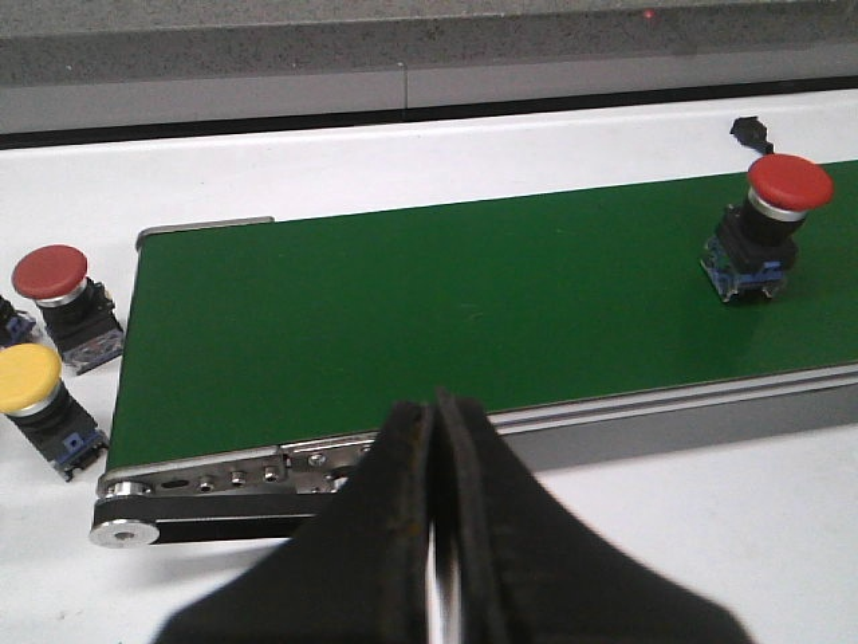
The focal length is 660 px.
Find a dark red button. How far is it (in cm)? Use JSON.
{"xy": [48, 274], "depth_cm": 35.9}
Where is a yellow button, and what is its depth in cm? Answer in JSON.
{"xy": [28, 365], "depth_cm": 32.1}
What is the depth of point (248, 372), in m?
0.33
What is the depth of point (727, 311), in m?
0.36
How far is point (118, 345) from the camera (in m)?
0.41
